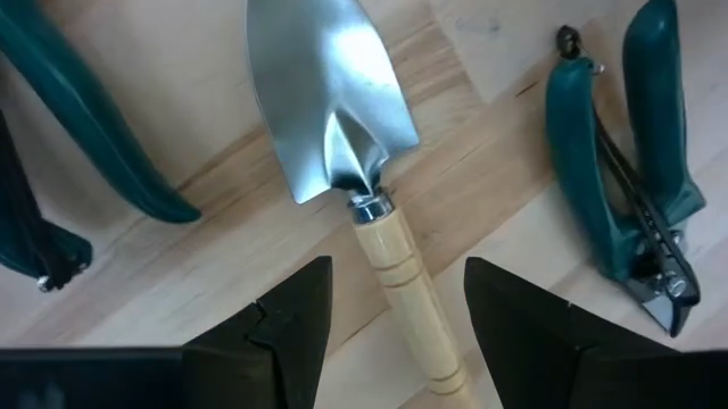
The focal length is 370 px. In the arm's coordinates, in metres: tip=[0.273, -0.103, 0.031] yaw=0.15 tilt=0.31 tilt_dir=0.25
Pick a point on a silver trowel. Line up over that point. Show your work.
Silver trowel: pixel (332, 103)
Spot straight below the gripper: (390, 259)
Offset right in the picture ~ -0.015 m
Offset up in the picture ~ 0.048 m
Picture right, in the arm's axes = (cos(yaw), sin(yaw)) = (cos(0.15), sin(0.15)) = (0.989, 0.149)
Picture up, in the arm's axes = (-sin(yaw), cos(yaw)) = (-0.149, 0.989)
Move = offset right * picture right + offset up * picture up = -0.015 * (0.989, 0.149) + 0.048 * (-0.149, 0.989) = (-0.022, 0.045) m
Goal = tip + move = (0.273, -0.103) + (-0.022, 0.045) = (0.251, -0.058) m
Distance to move = sqrt((-0.022)**2 + 0.045**2) = 0.050 m
Lined up already (within 0.02 m)? 0.050 >= 0.02, so no
